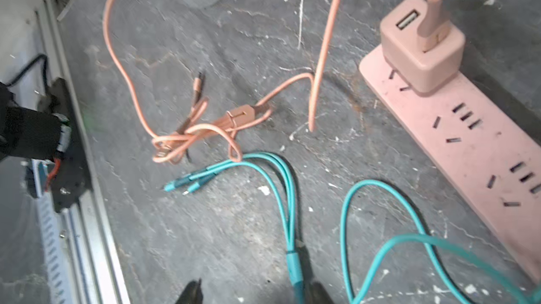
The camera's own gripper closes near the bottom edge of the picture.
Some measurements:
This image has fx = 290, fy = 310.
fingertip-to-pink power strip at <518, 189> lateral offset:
right 14.3 centimetres
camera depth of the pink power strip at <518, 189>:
15.8 centimetres
